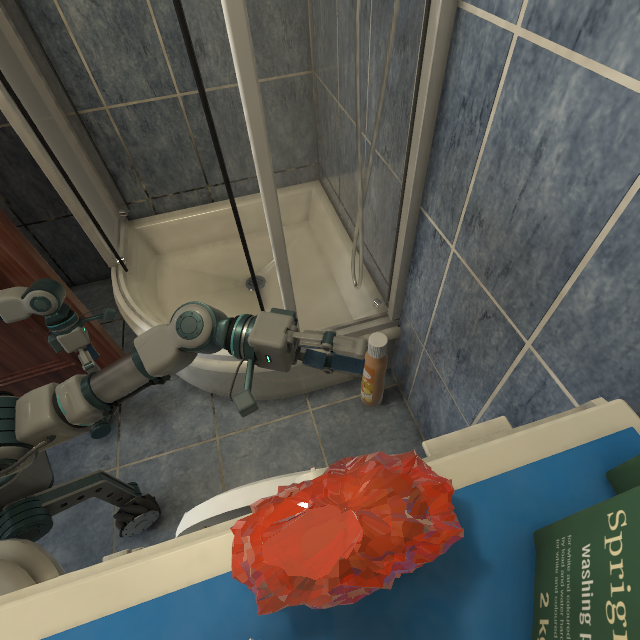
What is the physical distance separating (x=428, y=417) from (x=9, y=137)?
61.51 inches

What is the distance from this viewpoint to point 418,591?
0.255 metres

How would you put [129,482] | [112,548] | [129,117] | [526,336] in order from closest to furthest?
[526,336], [112,548], [129,482], [129,117]

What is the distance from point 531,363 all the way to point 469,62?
17.74 inches

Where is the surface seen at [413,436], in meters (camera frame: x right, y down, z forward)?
(0.293, 0.365, 1.169)

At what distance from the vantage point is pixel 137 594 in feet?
0.867

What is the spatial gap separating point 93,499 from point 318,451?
680 millimetres

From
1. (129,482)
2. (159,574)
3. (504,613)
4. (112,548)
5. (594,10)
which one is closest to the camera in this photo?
(504,613)

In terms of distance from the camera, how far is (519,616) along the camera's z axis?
244 millimetres

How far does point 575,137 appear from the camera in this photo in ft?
1.329

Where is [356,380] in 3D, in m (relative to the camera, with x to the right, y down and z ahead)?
(0.127, 0.211, 1.300)

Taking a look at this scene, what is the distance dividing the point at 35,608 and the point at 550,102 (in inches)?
26.16

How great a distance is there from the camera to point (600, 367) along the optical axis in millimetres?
452

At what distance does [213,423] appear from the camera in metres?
1.232

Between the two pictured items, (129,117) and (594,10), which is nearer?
(594,10)

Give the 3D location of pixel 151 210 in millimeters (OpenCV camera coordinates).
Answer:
(-679, -441, 1504)

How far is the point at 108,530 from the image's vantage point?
1053 mm

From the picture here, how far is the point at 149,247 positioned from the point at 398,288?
108.6 cm

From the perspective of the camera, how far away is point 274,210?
0.687 m

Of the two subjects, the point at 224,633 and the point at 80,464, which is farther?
the point at 80,464

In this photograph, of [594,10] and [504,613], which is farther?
[594,10]

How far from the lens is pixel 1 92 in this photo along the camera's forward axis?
857 millimetres

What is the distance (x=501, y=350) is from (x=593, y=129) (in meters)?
0.359
